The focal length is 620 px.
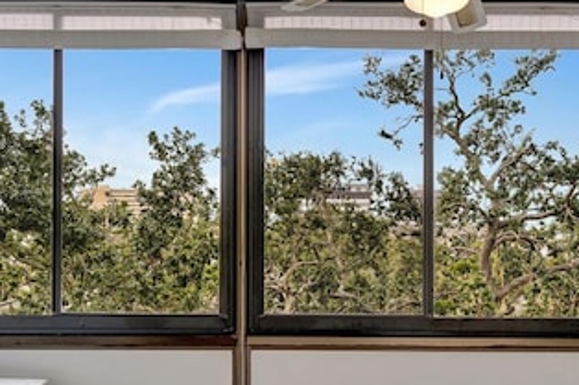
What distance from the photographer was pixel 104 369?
3.08 m

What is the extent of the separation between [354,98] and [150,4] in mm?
1117

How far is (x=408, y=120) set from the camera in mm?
3156

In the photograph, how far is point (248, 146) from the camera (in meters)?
3.17

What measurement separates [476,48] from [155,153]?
1.68 m

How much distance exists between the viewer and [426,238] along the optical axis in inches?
123

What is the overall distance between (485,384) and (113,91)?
93.8 inches

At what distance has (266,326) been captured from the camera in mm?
3104

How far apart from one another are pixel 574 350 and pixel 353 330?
42.9 inches

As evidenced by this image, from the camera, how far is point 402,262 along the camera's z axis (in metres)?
3.13

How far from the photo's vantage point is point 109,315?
125 inches

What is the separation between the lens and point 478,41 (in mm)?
3006

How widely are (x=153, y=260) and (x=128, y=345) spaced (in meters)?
0.44

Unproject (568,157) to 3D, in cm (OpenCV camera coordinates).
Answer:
(141, -17, 307)

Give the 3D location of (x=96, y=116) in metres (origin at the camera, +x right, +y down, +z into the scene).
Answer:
(-0.98, -0.38, 3.25)

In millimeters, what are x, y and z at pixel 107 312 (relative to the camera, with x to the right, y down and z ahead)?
(-924, 617, 3206)

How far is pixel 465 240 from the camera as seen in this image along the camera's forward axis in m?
3.12

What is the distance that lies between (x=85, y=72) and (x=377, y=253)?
5.75 feet
